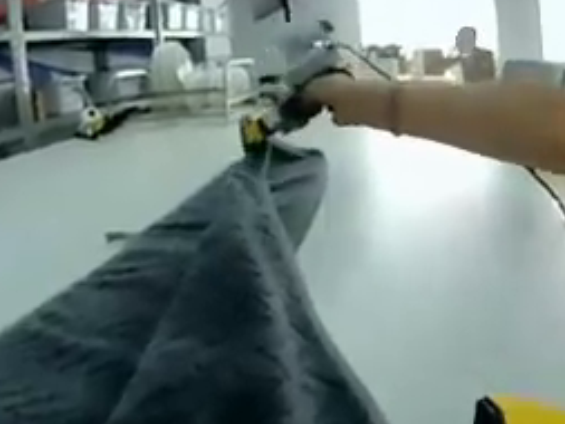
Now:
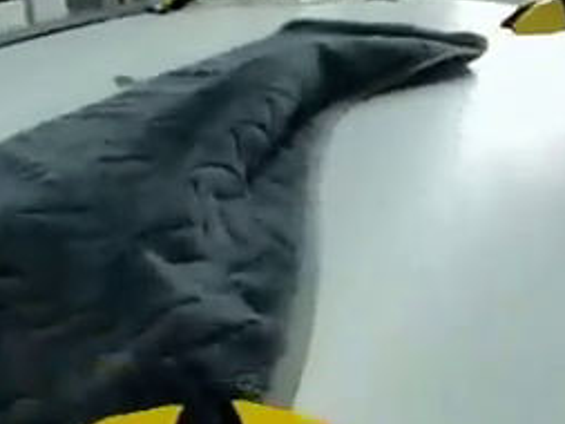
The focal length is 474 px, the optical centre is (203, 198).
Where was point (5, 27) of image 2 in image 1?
out of view
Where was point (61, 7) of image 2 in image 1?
out of view
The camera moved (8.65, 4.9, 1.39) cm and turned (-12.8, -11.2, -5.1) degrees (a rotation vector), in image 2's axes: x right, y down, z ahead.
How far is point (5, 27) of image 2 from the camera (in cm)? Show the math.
In image 1: out of view, so can't triangulate
Estimated depth ≈ 231.2 cm
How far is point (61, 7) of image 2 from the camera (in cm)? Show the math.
In image 1: out of view, so can't triangulate
Estimated depth ≈ 252.7 cm
